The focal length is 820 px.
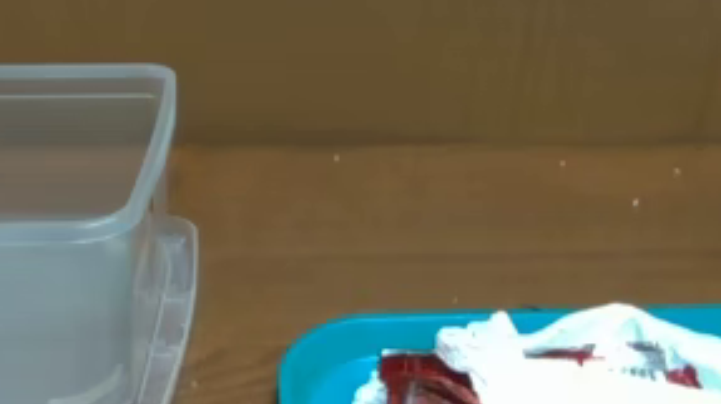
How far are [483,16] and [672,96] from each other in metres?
0.160

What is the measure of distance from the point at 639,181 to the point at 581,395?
0.292 m

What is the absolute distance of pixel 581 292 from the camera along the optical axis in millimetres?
453

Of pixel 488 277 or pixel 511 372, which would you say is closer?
pixel 511 372

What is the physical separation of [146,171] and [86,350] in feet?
0.263

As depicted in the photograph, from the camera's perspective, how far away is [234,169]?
0.578 meters

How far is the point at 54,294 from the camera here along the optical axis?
0.309 m

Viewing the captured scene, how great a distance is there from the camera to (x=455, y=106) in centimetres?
62.0

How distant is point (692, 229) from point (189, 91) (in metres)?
0.353

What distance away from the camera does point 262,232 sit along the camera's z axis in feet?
1.631

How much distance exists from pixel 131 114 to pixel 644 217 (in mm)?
325

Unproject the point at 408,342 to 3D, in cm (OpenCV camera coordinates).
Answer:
(2.2, 6.7, 38.6)

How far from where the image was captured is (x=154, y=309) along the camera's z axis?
0.383m

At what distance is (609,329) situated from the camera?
36.4cm

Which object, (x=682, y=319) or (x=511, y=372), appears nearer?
(x=511, y=372)

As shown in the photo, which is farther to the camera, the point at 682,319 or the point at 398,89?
the point at 398,89

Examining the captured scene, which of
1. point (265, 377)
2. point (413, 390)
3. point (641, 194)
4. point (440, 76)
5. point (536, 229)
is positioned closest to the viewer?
point (413, 390)

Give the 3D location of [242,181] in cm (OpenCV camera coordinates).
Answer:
(-8.2, -1.3, 55.7)

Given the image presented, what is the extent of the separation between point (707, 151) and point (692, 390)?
1.140 ft

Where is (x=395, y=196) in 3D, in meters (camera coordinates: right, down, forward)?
(0.022, -0.002, 0.547)

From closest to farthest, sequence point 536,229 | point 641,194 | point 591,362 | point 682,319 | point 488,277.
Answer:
point 591,362, point 682,319, point 488,277, point 536,229, point 641,194

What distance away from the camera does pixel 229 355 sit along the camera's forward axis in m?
0.388

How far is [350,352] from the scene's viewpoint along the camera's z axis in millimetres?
378
